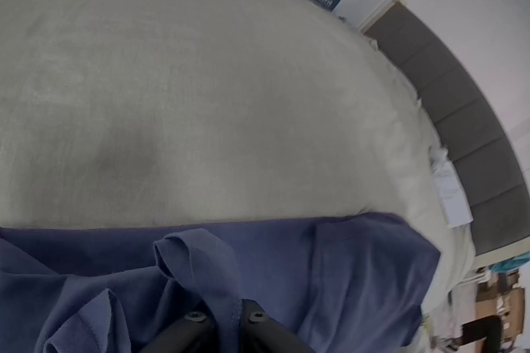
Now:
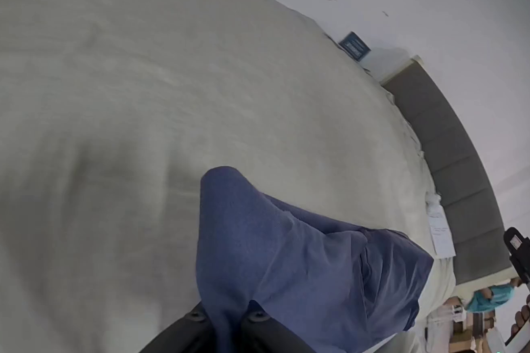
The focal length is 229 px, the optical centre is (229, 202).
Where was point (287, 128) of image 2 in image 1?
[134, 96]
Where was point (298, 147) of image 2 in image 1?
[152, 117]
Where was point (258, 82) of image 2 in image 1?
[106, 50]
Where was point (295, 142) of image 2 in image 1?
[147, 111]
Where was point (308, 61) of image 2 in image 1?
[228, 7]
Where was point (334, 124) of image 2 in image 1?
[251, 72]
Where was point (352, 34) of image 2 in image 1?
out of view
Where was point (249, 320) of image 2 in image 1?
on the gripper
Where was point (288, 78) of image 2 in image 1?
[172, 30]
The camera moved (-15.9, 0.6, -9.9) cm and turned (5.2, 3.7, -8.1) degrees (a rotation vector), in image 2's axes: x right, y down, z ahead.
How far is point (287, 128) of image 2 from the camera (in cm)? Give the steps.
In image 1: (134, 96)
Lens distortion: too large to triangulate
Estimated depth ≈ 28.3 cm
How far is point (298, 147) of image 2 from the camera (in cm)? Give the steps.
In image 1: (152, 117)
Lens distortion: too large to triangulate
Estimated depth ≈ 28.4 cm
